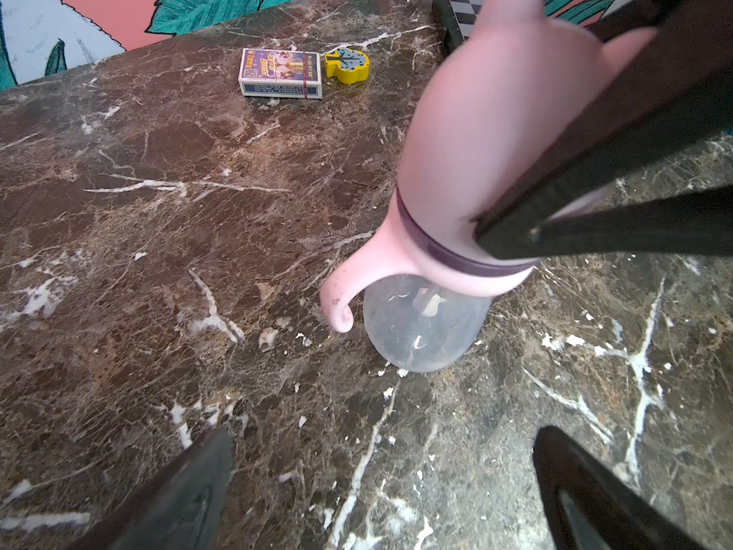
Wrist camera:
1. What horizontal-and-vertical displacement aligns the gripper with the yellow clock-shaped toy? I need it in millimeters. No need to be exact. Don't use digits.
Left: thirty-six millimetres; up: one hundred seventeen millimetres.
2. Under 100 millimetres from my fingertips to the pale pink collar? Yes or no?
Yes.
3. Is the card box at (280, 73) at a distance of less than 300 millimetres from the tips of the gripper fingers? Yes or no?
No.
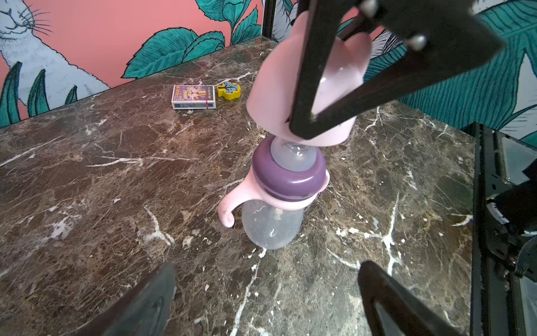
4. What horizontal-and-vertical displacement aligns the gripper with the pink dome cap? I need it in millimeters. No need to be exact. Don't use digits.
Right: four millimetres; up: seventy-five millimetres.
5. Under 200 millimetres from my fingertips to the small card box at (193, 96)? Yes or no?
No.
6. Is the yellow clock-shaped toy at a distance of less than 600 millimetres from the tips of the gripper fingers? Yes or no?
Yes.
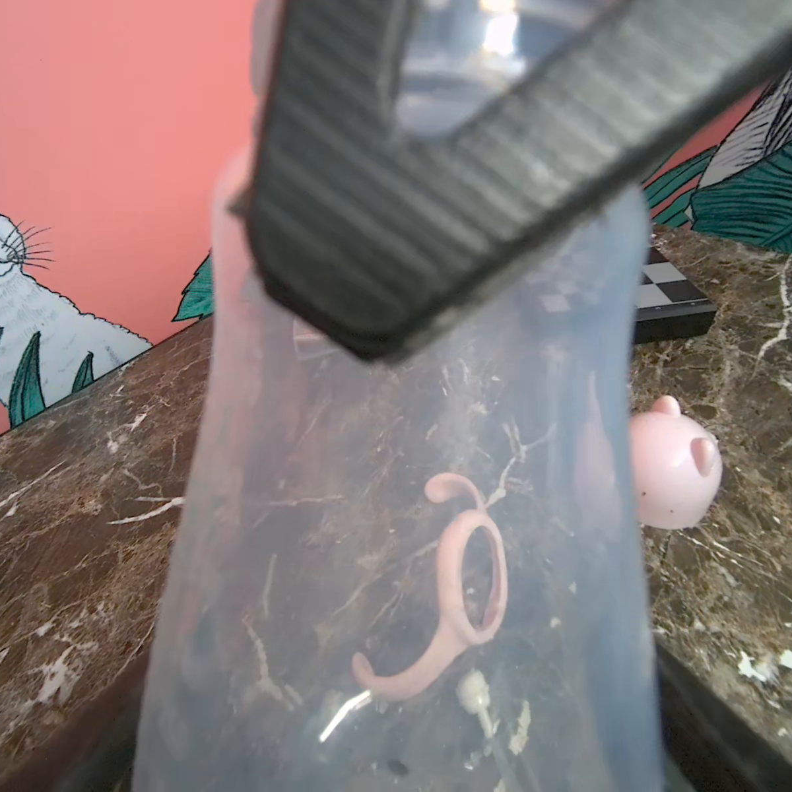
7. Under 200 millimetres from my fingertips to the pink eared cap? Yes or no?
No.
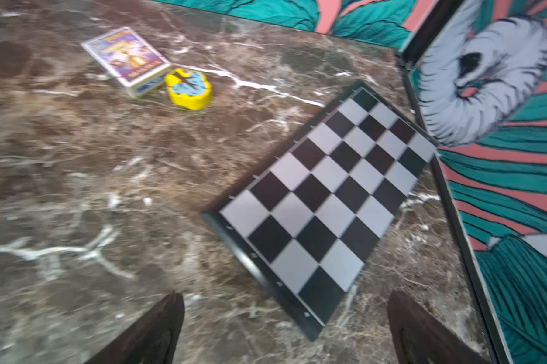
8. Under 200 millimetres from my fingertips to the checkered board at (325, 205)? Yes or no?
Yes.
